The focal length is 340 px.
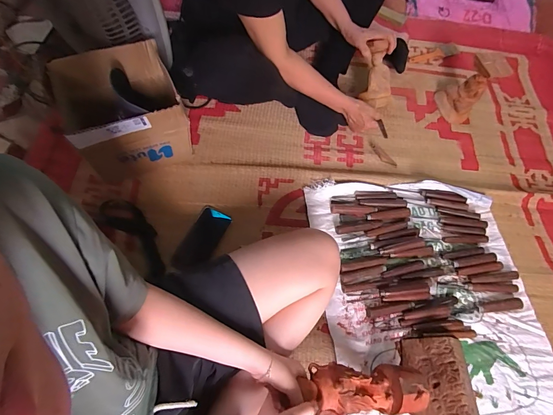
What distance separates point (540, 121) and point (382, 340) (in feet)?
2.847

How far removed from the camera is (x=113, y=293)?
0.372m

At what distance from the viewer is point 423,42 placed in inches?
45.52

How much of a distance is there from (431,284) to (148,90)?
32.05 inches

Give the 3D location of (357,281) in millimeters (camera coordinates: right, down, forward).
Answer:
(185, 168, 767)

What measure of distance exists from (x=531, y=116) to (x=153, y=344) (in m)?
1.223

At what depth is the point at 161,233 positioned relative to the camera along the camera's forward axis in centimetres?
79.9

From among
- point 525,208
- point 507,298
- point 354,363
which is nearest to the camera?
point 354,363

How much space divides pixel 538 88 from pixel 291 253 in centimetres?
107.7

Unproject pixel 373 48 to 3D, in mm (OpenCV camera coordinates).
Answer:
(253, -413, 879)

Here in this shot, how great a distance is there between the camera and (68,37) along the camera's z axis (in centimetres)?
87.3

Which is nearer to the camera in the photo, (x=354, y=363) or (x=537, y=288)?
(x=354, y=363)

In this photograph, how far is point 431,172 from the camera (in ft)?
3.038

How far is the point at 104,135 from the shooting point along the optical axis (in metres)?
0.657

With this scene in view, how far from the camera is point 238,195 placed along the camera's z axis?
854 mm

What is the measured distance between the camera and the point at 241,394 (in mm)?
563

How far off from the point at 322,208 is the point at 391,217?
173mm

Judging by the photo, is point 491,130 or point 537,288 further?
point 491,130

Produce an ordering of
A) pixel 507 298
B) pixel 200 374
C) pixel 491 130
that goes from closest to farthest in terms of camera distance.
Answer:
pixel 200 374
pixel 507 298
pixel 491 130

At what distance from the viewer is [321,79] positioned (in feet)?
2.807

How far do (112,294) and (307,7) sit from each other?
944 millimetres

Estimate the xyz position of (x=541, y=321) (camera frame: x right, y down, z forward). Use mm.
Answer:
(599, 258, 763)

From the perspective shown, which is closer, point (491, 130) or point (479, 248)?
point (479, 248)
